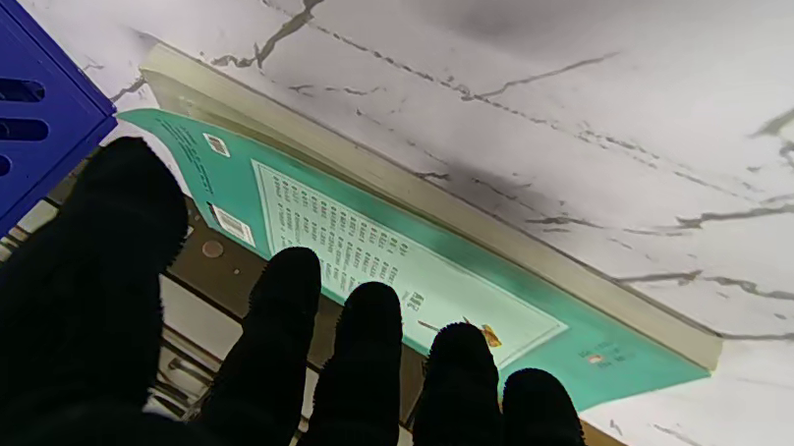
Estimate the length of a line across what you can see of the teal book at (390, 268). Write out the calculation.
True size ≈ 20.6 cm
Edges: (175, 157), (633, 394)
Size in the image = √((633 - 175)² + (394 - 157)²) = 516 px
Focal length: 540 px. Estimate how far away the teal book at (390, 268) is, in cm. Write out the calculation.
Depth = focal length × true size / size in the image = 540 × 20.6 / 516 = 21.6 cm
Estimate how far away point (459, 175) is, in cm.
16.1
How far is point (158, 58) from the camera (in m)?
0.192
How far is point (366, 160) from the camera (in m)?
0.179
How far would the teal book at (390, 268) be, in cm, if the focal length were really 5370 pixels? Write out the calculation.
Depth = focal length × true size / size in the image = 5370 × 20.6 / 516 = 214.4 cm
